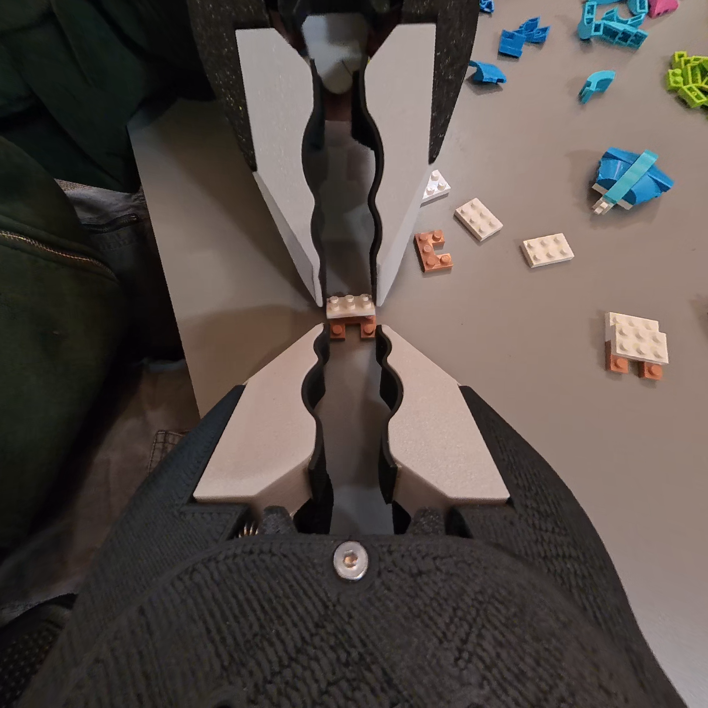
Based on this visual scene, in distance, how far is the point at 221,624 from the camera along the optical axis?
43mm

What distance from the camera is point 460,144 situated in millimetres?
194

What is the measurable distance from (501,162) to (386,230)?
0.397ft

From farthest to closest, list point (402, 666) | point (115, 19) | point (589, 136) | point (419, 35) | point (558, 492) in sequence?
point (589, 136), point (115, 19), point (419, 35), point (558, 492), point (402, 666)

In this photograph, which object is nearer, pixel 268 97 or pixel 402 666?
pixel 402 666

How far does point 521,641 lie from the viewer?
0.136 feet

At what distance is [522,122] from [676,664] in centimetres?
28.8

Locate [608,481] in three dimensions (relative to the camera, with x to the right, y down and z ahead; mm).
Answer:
(116, 58, 135)

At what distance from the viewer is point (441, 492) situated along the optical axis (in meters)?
0.064

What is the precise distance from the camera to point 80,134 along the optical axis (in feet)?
0.633

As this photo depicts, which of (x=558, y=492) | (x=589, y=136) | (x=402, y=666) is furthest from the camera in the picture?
(x=589, y=136)

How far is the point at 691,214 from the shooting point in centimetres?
17.6

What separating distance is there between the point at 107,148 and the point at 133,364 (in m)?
0.173

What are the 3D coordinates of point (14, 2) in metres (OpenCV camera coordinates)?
(-0.165, -0.171, 0.145)

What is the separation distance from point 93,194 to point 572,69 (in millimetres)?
453

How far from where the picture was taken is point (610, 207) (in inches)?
7.02

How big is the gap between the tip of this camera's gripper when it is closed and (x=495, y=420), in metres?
0.087

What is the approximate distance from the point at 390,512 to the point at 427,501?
7.5cm

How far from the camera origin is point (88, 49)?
0.162 m

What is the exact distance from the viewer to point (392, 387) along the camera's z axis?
0.339 ft

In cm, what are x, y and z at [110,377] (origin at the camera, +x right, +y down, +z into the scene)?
(-21.3, 2.0, 26.0)

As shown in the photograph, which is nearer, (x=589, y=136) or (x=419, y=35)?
(x=419, y=35)

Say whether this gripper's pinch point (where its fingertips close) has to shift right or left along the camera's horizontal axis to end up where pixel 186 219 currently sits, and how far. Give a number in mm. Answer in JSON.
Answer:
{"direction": "left", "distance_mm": 100}

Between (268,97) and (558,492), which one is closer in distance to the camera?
(558,492)

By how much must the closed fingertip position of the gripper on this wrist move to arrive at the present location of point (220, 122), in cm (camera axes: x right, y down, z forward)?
(-9.0, -14.2, 4.7)

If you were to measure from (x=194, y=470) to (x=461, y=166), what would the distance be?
0.216m

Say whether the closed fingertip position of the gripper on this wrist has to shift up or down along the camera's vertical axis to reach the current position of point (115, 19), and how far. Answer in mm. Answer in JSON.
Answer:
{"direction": "up", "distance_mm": 163}
